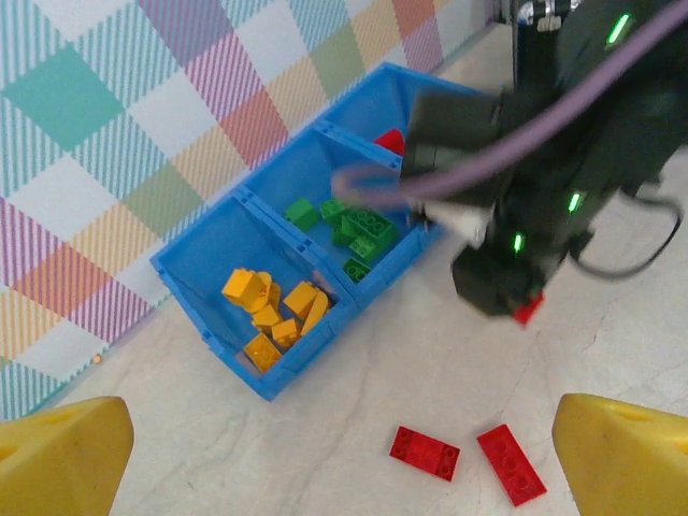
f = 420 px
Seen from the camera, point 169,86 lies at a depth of 54.0 centimeters.
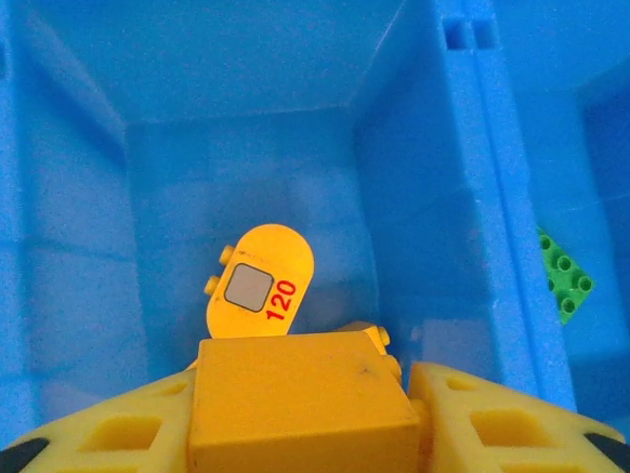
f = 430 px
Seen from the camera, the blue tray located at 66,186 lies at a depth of 14.7 centimeters.
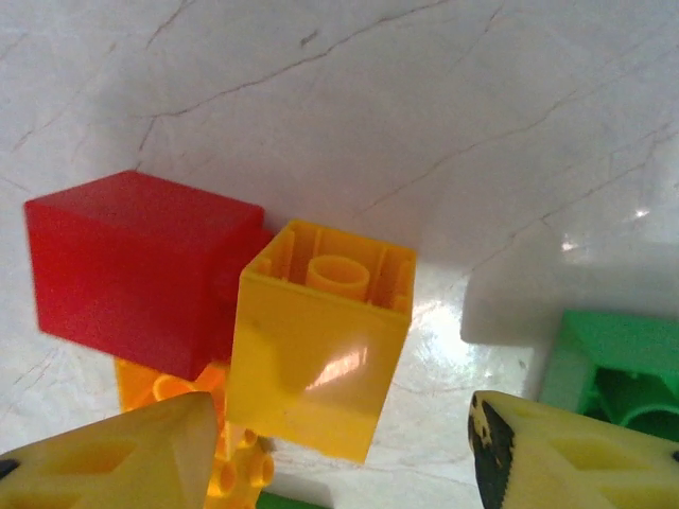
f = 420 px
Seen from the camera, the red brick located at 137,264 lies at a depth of 8.1 centimeters.
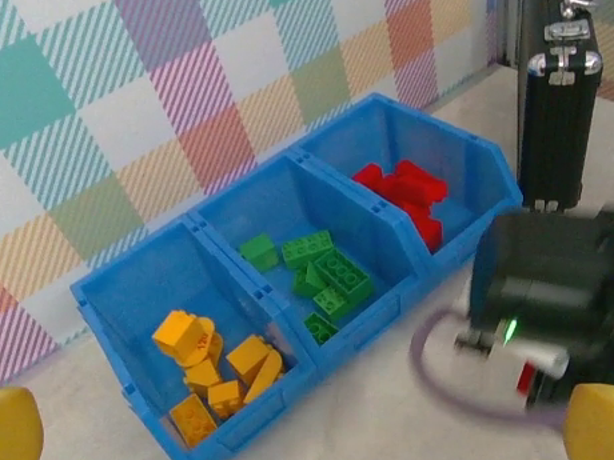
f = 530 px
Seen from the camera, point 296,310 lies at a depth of 62.1 centimeters.
